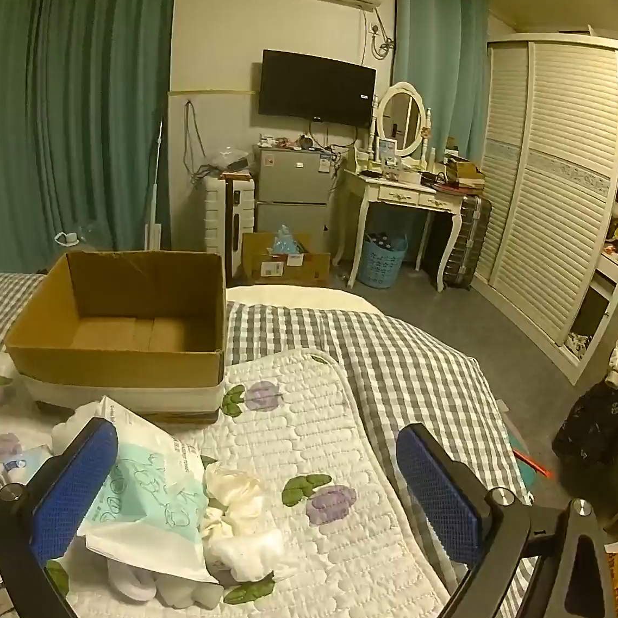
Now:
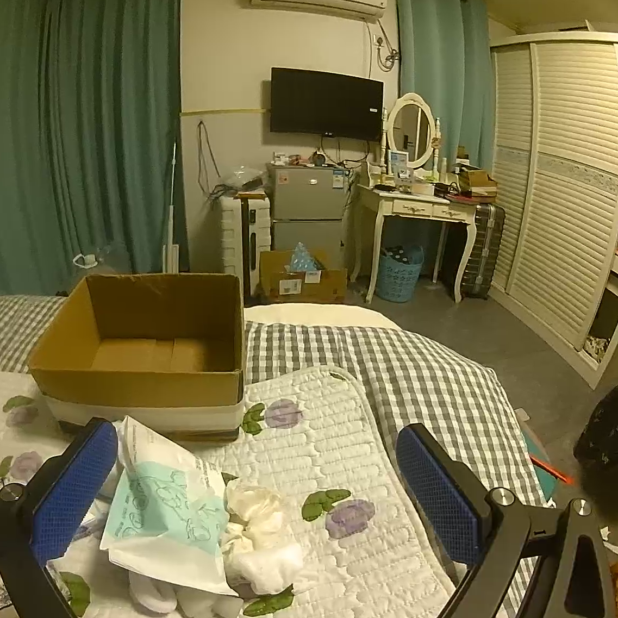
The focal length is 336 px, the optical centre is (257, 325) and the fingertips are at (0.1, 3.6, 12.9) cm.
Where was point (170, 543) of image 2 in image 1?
[148, 529]
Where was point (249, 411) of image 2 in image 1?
[229, 392]
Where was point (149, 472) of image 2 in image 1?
[127, 454]
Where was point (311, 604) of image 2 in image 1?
[292, 591]
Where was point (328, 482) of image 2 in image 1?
[308, 467]
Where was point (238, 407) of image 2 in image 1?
[218, 389]
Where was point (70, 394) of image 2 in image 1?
[48, 373]
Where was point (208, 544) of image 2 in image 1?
[187, 530]
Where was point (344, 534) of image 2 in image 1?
[325, 520]
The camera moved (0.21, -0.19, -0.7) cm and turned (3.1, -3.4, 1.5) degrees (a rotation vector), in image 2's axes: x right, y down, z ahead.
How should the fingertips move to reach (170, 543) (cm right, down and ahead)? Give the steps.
Same point in image 1: (148, 529)
Lens distortion: too large to triangulate
Depth ≈ 18.7 cm
Right of the camera ≈ -5.9 cm
Down from the camera ≈ 14.8 cm
Offset = (right, down, depth) - fingertips = (-5.9, 14.8, 18.7) - (0.1, 3.6, 12.9) = (-6.0, 11.2, 5.8) cm
If I closed now, would that point be between the fingertips? no
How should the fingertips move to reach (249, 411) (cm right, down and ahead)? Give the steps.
Same point in image 1: (229, 392)
Lens distortion: small
With the camera's turn undone = (229, 392) rotated by (-3.1, 3.4, -1.5) degrees = (251, 411)
Shift in x = 251 - 249 = 2 px, too small to triangulate
Depth ≈ 38.6 cm
Right of the camera ≈ -1.0 cm
Down from the camera ≈ 10.1 cm
Offset = (right, down, depth) - fingertips = (-1.0, 10.1, 38.6) - (0.1, 3.6, 12.9) = (-1.1, 6.5, 25.7) cm
If I closed now, would that point be between the fingertips? no
